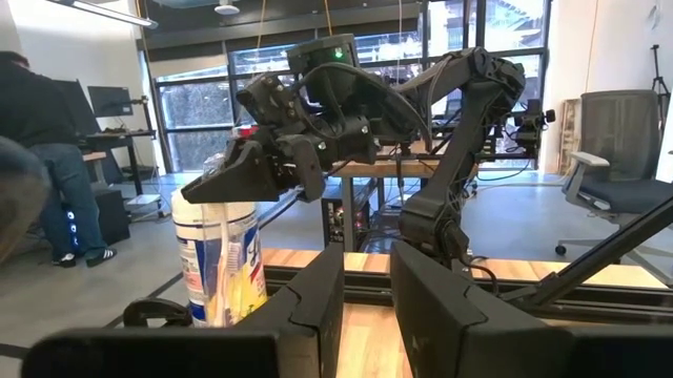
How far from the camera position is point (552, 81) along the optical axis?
3827 millimetres

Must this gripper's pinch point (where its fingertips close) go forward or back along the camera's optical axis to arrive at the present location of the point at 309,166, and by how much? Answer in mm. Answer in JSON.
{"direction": "forward", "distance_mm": 172}

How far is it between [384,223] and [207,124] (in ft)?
11.34

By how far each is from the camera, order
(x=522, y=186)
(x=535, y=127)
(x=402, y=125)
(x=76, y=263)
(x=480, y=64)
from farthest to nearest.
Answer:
1. (x=522, y=186)
2. (x=76, y=263)
3. (x=535, y=127)
4. (x=480, y=64)
5. (x=402, y=125)

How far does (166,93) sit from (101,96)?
1728 millimetres

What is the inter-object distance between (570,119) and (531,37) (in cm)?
105.1

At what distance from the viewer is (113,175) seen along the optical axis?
3.61 meters

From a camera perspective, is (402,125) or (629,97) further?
(629,97)

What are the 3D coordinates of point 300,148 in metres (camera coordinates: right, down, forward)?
(-0.031, -0.035, 0.274)

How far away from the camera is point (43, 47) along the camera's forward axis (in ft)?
12.18

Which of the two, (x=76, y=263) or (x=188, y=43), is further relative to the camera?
(x=188, y=43)

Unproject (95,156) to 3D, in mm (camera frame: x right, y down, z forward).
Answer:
(-2270, -328, 3143)

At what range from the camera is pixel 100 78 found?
4.30 metres

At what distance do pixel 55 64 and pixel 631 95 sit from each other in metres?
5.45

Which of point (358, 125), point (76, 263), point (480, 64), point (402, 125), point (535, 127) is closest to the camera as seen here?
point (358, 125)

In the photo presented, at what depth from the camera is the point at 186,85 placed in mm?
4945

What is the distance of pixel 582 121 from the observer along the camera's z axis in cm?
234.7

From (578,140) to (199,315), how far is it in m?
2.76

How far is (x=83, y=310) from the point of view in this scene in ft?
6.81

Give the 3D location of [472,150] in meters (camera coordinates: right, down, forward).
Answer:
(0.208, -0.064, 0.527)

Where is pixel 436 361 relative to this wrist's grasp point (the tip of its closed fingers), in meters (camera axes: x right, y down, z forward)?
(0.010, 0.016, -0.039)

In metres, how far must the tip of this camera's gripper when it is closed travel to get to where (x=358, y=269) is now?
0.56

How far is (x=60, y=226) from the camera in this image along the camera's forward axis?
8.939 feet

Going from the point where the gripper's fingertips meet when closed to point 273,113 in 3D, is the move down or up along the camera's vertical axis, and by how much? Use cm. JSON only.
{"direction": "up", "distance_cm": 9.3}

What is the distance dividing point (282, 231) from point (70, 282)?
1594 millimetres

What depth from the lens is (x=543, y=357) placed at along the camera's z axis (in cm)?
4.0
